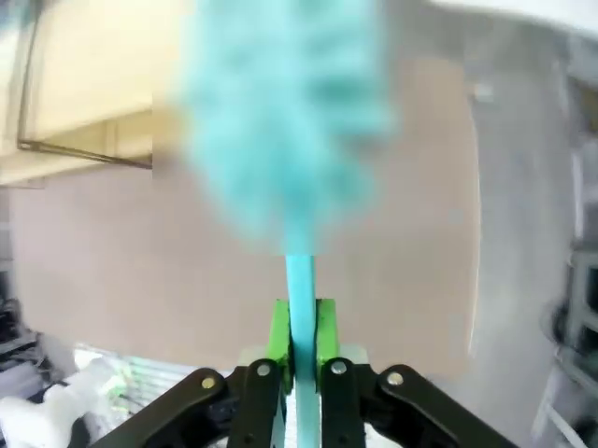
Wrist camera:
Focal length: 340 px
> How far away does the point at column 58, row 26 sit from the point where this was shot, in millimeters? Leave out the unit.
281
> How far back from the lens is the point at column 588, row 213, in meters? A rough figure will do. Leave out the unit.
1.20
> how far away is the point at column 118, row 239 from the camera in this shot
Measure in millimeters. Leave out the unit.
674
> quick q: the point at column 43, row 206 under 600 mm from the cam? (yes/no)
no
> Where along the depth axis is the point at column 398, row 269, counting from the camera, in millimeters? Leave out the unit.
588
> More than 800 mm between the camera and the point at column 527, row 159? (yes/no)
yes
